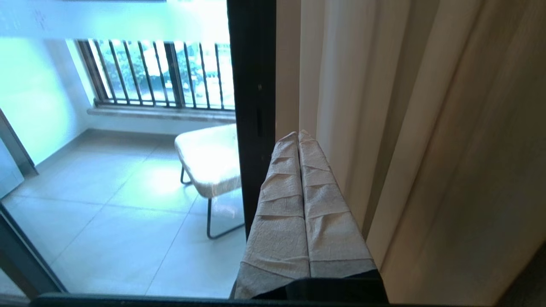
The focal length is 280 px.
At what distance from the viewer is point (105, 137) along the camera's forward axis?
243.6cm

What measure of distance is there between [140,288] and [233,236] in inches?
20.78

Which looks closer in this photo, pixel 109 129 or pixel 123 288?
pixel 123 288

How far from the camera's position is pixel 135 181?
2.002 meters

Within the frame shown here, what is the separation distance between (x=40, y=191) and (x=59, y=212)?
32.4 centimetres

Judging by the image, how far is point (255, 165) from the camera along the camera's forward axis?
66.3 cm

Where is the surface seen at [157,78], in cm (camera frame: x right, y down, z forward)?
(-99.9, -68.4, 229.2)

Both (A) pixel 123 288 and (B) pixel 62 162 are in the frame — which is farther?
(B) pixel 62 162

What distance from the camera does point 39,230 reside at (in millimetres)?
1641

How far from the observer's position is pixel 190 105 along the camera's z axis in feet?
7.849

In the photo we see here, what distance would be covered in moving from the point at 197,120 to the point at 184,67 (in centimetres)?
43.5

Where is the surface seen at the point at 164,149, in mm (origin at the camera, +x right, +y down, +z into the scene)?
(-951, -86, 2322)

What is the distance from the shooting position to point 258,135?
61.6 cm

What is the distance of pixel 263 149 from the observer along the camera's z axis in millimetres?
636

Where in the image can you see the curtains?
(405, 127)

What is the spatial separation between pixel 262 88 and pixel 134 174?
1851mm

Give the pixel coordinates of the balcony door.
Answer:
(252,85)

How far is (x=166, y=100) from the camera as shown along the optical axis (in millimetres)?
2413

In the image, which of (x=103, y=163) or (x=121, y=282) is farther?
(x=103, y=163)
